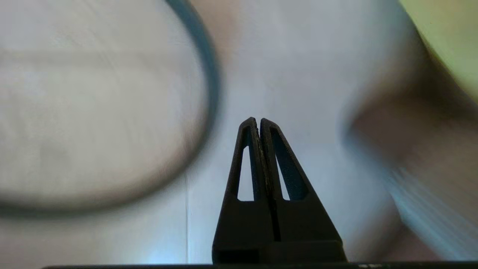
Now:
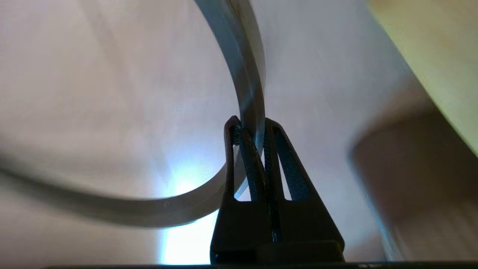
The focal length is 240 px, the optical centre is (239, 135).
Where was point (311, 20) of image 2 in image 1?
out of view
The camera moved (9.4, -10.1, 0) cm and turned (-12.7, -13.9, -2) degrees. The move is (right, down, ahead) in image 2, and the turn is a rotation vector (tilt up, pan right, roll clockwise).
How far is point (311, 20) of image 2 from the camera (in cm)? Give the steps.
In image 1: out of view, so can't triangulate
Depth ≈ 14.5 cm
